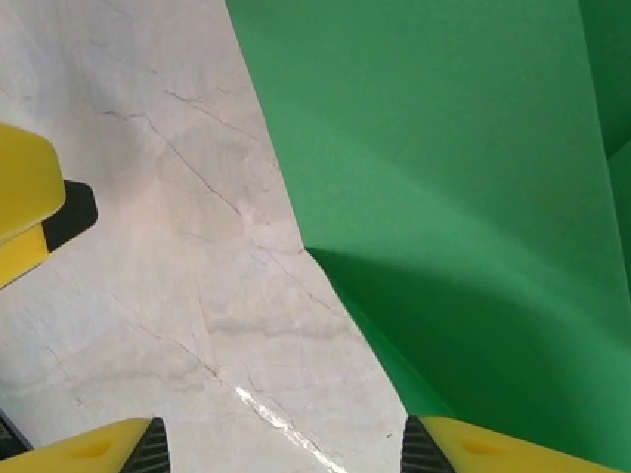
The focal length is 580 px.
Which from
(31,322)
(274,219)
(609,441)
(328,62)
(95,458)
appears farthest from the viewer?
(31,322)

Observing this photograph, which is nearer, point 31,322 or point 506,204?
point 506,204

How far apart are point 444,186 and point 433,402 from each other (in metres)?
0.056

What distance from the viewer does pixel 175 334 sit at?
235 mm

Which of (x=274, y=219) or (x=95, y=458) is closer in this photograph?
(x=95, y=458)

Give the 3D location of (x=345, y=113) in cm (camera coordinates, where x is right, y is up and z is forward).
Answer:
(0.7, 3.0, 14.4)

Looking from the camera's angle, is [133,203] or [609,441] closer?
[609,441]

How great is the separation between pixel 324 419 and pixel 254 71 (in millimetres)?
114

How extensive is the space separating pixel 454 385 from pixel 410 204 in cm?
4.6

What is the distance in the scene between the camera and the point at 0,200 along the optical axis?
10.3cm

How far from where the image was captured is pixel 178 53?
20.2 cm

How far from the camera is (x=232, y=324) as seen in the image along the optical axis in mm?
212

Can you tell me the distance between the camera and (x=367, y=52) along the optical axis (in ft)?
0.437

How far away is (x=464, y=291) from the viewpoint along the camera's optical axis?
0.438 feet

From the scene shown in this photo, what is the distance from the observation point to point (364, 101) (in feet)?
0.454

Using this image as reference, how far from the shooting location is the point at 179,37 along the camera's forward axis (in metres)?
0.199

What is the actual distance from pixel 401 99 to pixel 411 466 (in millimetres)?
78

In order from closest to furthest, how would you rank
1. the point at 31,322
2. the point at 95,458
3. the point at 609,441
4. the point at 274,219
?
the point at 95,458, the point at 609,441, the point at 274,219, the point at 31,322

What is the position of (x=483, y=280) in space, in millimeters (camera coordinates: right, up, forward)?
(36, -9, 129)

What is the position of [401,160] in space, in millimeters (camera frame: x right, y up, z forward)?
(20, 18, 136)

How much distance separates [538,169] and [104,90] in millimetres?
183

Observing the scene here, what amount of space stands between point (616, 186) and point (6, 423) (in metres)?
0.395

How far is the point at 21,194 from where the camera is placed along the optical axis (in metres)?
0.107
